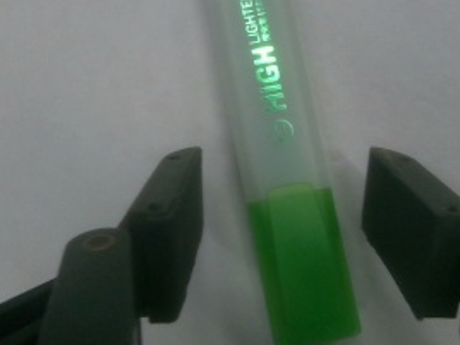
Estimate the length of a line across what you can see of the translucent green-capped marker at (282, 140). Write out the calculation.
Real size ≈ 2.5 cm
Edges: (237, 149), (318, 133)
Size in the image = √((318 − 237)² + (149 − 133)²) = 83 px
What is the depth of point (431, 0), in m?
0.13
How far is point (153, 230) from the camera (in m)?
0.07
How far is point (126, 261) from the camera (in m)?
0.06
